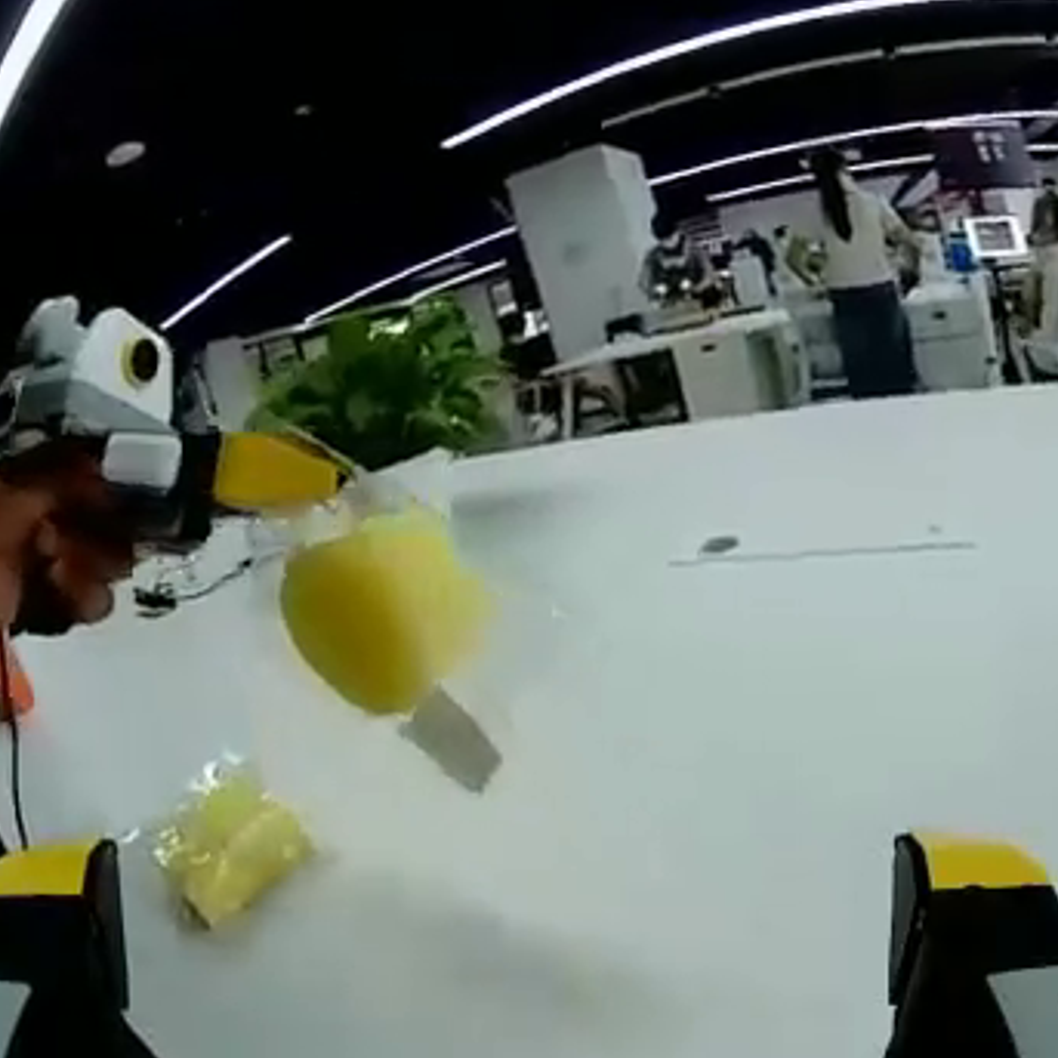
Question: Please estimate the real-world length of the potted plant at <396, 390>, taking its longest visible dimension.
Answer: 315 mm

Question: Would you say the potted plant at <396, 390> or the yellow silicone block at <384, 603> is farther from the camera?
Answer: the potted plant

